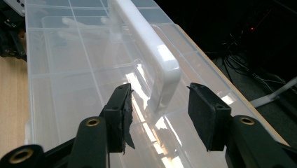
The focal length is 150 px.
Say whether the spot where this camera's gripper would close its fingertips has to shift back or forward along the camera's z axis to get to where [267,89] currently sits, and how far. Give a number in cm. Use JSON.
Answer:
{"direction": "forward", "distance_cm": 142.8}

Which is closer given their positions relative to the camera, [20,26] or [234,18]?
[20,26]

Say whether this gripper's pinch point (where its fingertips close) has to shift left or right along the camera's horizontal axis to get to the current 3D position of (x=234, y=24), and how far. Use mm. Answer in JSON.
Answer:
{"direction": "right", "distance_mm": 760}

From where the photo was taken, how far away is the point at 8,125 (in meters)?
0.243

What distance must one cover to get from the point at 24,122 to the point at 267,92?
6.199ft

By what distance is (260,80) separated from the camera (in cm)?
159.7

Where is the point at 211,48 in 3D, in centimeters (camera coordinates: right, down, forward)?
(66.9, -37.1, 159.5)

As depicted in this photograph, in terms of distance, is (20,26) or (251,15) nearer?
(20,26)

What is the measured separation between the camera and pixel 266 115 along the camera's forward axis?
1.324 metres

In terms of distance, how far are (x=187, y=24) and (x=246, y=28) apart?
0.678m

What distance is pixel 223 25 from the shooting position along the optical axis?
1416mm

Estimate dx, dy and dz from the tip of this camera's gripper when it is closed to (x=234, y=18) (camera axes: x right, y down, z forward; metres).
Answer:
(0.748, -0.583, 1.218)

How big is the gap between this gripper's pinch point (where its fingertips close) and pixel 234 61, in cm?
189.2

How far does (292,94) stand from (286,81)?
0.139m

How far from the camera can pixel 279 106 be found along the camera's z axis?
1.428 metres

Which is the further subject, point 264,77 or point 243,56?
point 243,56

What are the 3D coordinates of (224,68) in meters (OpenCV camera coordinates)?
(0.802, -0.158, 1.597)

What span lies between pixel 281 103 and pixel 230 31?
0.859 meters

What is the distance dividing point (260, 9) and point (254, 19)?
0.305 feet

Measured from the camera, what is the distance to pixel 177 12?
55.61 inches

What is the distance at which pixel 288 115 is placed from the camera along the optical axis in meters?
1.381

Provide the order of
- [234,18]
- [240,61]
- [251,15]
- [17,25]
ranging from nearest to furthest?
[17,25] → [234,18] → [251,15] → [240,61]

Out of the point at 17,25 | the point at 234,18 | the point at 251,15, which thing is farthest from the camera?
the point at 251,15

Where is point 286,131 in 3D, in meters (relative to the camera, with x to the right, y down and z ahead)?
(1.144, 0.399, 1.256)

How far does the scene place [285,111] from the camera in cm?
140.4

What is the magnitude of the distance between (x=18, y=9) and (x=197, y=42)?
1.628 meters

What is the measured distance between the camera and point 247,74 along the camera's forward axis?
161.8 centimetres
